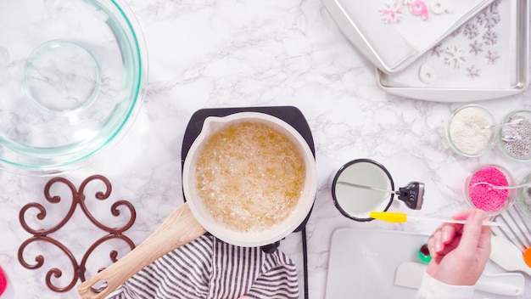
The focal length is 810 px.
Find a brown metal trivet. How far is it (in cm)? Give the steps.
Location: (72, 209)
Edge pixels: (25, 267), (125, 200)
Span in the image = sqrt((125 - 25)^2 + (267 - 200)^2) = 120 px
Real span: about 16.9 cm
Depth = focal length * real span / span in the image = 810 * 16.9 / 120 = 114.1 cm
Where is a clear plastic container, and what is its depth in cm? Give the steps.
Location: (471, 131)
Edge pixels: (469, 104), (472, 156)
Span in the image = sqrt((472 - 469)^2 + (156 - 104)^2) = 52 px
Real span: about 7.4 cm
Depth = focal length * real span / span in the image = 810 * 7.4 / 52 = 115.3 cm
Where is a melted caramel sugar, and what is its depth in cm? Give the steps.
Location: (249, 177)
Edge pixels: (212, 136), (287, 217)
Span in the image = sqrt((287 - 212)^2 + (217 - 136)^2) = 110 px
Real span: about 14.7 cm
Depth = focal length * real span / span in the image = 810 * 14.7 / 110 = 108.2 cm
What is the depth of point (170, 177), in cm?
114.8
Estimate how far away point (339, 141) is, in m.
1.159
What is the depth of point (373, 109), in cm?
116.2
